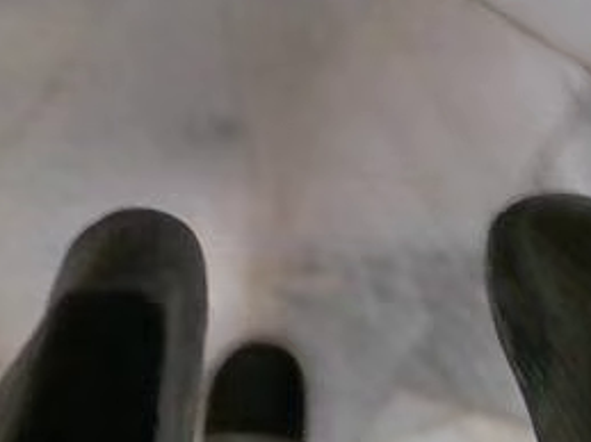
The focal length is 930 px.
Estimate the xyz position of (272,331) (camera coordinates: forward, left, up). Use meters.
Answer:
(0.642, 0.017, -0.076)

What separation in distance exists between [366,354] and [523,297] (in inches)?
21.94

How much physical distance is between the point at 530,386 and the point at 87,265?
0.153 feet

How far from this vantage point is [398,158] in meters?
0.646

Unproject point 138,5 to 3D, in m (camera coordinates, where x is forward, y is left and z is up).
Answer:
(0.636, 0.111, 0.151)

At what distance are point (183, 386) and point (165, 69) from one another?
584 mm

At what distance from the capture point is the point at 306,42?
643 millimetres

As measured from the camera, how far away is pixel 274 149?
2.106 ft

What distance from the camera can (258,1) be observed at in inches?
25.23

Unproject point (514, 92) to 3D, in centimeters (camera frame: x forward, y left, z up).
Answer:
(65.1, -15.0, 8.9)

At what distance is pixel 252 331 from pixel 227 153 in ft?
0.407

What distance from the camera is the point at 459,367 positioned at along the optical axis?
0.646 meters

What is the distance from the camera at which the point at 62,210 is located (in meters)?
0.635

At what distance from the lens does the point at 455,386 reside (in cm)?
64.6

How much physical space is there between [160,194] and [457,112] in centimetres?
21.3

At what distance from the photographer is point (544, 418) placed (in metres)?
0.090

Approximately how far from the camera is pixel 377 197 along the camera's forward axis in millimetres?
645

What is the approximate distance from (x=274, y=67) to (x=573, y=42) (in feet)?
0.680
